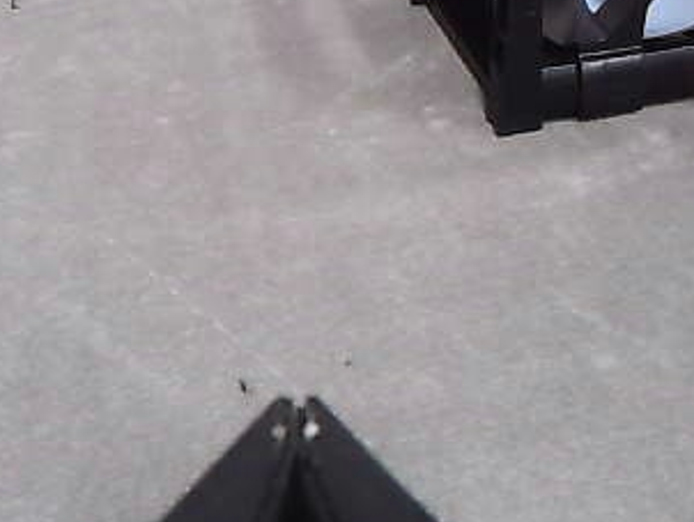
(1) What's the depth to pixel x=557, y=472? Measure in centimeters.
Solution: 24.9 cm
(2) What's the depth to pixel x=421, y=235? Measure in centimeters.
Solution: 31.7 cm
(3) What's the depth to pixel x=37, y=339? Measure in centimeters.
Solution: 28.4 cm
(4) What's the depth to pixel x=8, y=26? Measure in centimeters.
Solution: 42.8 cm
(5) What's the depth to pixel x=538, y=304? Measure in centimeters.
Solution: 29.4 cm
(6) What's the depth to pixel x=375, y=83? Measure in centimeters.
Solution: 38.7 cm
